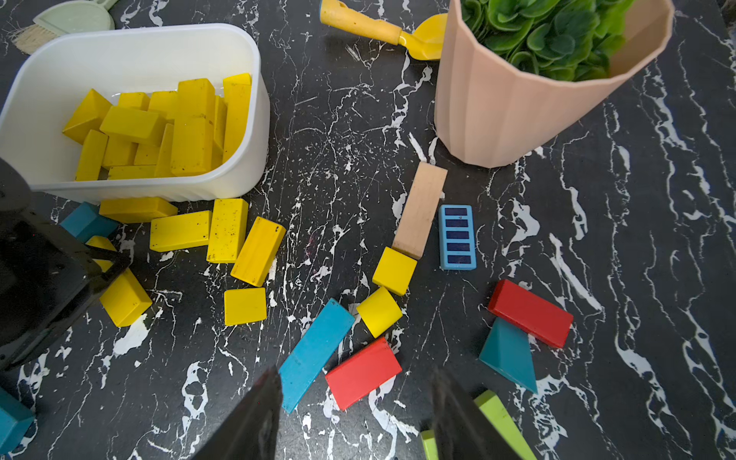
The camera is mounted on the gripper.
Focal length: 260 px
Q1. Seen from the camera, is the motion left or right when the hand shifts sideways from where the small rounded yellow wooden block at (379, 310) is to where the short yellow block at (266, 234) is?
(A) right (B) left
A1. B

Q2. A cursor meant for the small rounded yellow wooden block at (379, 310) was placed on the short yellow block at (266, 234) by mistake. Which direction, as seen in this photo, corrects it: right or left?
(A) left (B) right
A2. B

Q3. If the white plastic tub at (131, 59) were pushed directly away from the centre of the photo, which way would it move in the image, right or left?
(A) right (B) left
A3. B

